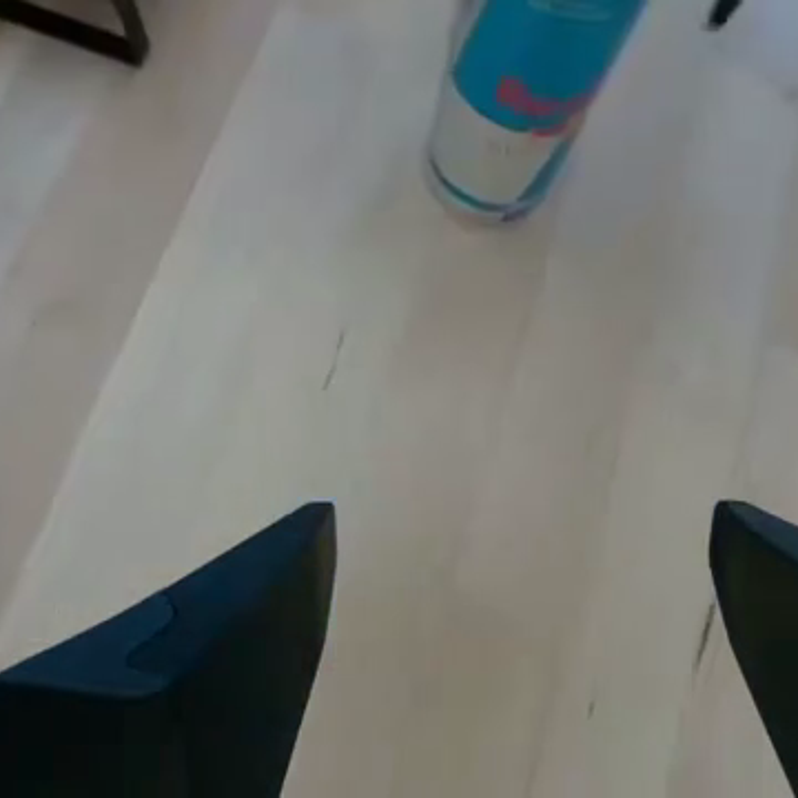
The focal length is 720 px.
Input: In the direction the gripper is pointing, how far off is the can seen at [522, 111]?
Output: approx. 5.2 in
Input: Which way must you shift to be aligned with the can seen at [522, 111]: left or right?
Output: right
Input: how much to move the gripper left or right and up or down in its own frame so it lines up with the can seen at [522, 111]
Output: 0.4 in to the right, then 2.6 in up
